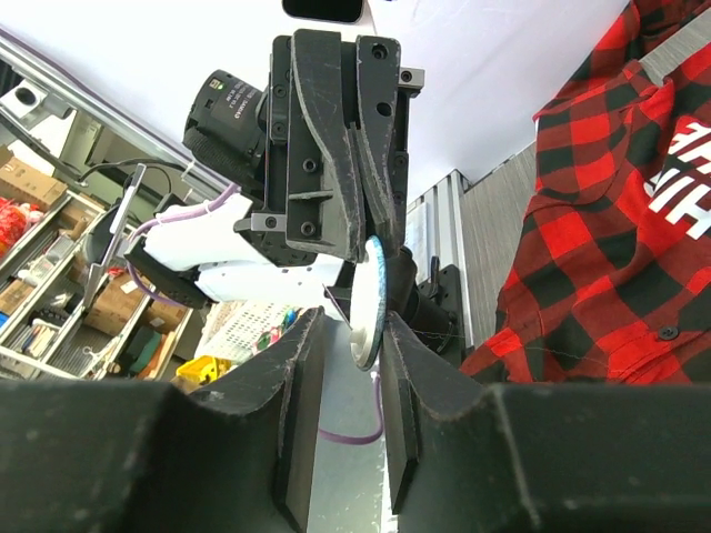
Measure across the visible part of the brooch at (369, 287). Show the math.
Physical size ≈ 4.3 cm
Endpoints: (363, 370), (373, 236)
Apparent size = √((373 - 363)² + (370 - 236)²) = 134 px
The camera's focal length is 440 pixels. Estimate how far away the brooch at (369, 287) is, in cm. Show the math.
Distance from the camera = focal length × physical size / apparent size = 440 × 4.3 / 134 = 14.1 cm
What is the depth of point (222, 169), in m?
0.302
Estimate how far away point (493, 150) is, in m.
0.677
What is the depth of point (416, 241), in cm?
67.3
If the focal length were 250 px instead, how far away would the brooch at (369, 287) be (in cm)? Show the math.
Distance from the camera = focal length × physical size / apparent size = 250 × 4.3 / 134 = 8.0 cm
